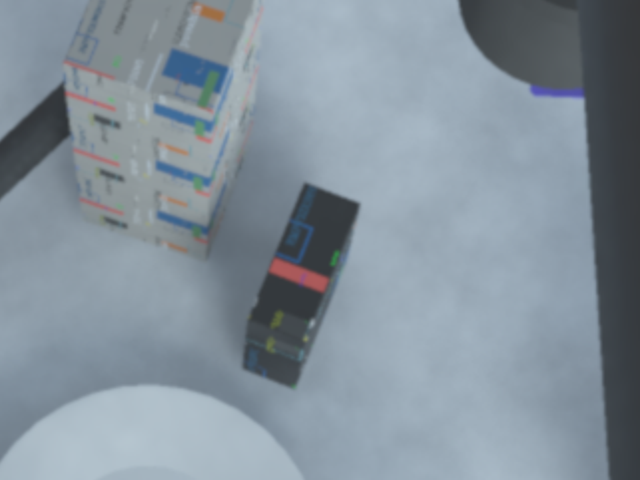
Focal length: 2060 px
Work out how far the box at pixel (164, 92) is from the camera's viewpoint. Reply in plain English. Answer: About 34.1 in from the camera.
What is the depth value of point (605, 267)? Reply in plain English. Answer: Roughly 16.3 in from the viewpoint.
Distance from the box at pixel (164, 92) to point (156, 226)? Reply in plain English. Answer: That's roughly 6.6 in.
